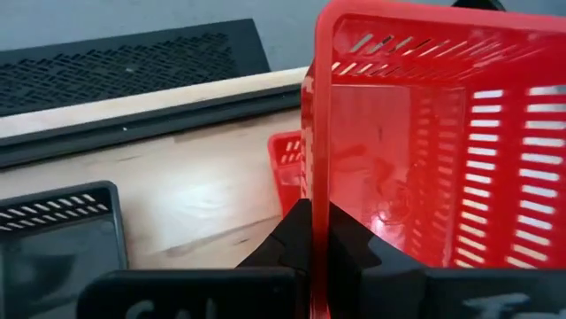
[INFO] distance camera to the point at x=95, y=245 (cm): 22.2
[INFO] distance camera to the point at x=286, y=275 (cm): 3.5
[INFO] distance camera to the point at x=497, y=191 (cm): 17.2
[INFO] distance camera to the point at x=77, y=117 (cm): 24.0
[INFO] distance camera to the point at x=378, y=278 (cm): 5.1
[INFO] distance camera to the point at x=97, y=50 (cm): 53.8
